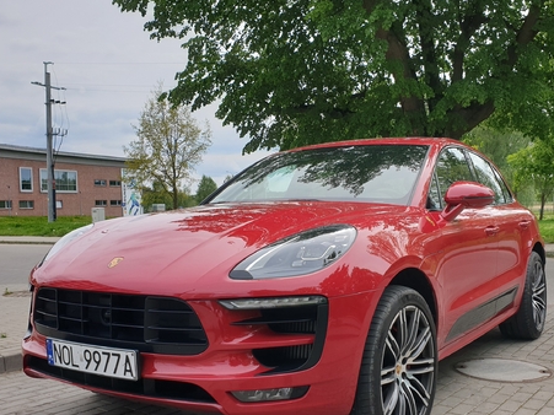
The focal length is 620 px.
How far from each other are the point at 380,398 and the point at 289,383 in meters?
0.48

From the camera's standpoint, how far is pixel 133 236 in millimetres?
3293

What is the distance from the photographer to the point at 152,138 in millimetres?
39680

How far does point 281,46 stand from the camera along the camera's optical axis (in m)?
16.0

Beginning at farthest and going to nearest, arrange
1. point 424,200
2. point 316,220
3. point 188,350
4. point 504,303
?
point 504,303 > point 424,200 > point 316,220 > point 188,350

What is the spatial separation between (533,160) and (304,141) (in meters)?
9.83

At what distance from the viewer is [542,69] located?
1565 centimetres

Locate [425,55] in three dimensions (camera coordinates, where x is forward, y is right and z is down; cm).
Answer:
(1584, 379, -386)

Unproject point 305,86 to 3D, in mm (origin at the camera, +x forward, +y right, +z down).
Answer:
(16714, 760, -3228)

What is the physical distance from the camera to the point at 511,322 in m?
5.41

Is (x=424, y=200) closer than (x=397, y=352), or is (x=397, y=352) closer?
(x=397, y=352)

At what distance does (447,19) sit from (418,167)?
12228mm

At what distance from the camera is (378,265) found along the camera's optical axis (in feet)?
9.54

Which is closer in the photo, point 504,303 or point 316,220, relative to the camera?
point 316,220

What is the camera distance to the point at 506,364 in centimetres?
471

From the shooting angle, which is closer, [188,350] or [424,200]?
[188,350]

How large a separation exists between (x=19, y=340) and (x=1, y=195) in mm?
69580

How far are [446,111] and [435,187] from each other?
11.4m

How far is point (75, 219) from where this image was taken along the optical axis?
138 feet

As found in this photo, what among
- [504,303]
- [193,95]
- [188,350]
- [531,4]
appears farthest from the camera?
[193,95]

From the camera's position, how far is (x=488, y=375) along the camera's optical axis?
4.41 metres

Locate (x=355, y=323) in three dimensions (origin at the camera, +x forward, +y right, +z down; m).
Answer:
(2.73, 0.35, 0.51)

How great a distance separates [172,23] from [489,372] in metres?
15.5
